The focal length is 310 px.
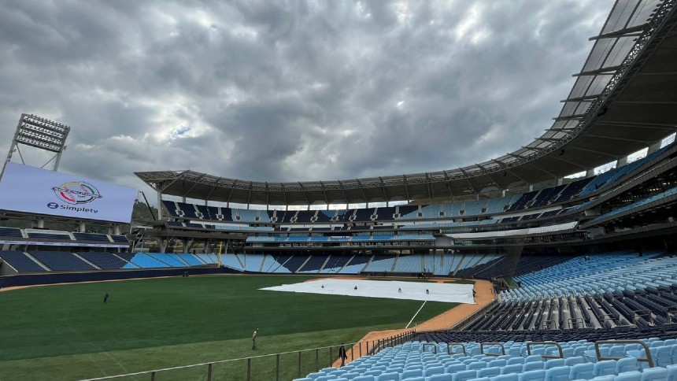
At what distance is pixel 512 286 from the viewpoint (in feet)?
114

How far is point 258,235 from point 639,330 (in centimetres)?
6925

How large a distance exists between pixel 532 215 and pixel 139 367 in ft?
177

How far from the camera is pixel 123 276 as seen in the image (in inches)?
1866

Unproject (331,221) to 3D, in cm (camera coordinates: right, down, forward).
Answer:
(-175, 728, 7300)

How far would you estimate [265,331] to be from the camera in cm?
1852

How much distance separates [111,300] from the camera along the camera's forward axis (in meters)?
27.9

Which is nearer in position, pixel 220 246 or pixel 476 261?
pixel 476 261

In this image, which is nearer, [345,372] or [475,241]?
[345,372]

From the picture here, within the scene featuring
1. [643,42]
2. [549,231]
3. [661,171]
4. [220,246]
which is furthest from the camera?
[220,246]

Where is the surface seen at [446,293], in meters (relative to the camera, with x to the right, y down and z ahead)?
(12.08, 11.46, 34.81)

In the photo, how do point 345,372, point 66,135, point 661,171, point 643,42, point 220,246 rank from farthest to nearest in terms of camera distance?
point 220,246
point 66,135
point 661,171
point 643,42
point 345,372

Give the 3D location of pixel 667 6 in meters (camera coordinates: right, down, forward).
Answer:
(16.63, -9.28, 15.75)

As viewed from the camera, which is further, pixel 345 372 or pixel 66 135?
pixel 66 135

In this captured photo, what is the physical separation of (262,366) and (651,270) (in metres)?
24.4

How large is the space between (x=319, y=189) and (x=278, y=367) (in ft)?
198

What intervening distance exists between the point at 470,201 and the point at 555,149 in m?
27.1

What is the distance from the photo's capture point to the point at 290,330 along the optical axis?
19.0 meters

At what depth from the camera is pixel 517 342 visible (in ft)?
32.6

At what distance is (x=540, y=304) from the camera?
1991 cm

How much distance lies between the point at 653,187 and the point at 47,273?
218 feet

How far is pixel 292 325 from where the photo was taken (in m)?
20.2

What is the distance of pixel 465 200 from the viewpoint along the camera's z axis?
6650 centimetres
